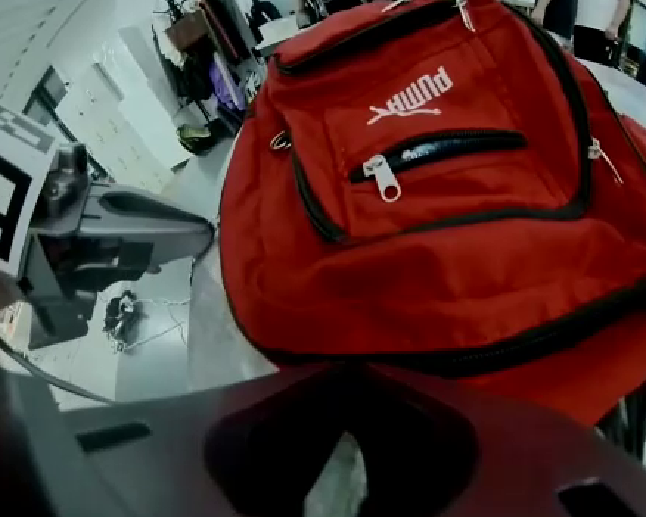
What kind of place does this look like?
It looks like an indoor room with a pale floor, white cabinets or panels, and items hanging in the background.

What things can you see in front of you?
I can see a red Puma backpack, parts of a gripper, a tangle of cables on the floor and some hanging items in the background.

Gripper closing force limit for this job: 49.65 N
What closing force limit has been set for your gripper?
The gripper closing force limit is set to 49.65 N.

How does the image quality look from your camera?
The view is wide and distorted, with the middle fairly clear and the background somewhat soft.

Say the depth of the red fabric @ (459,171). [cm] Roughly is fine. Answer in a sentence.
It's roughly 12 cm from the lens.

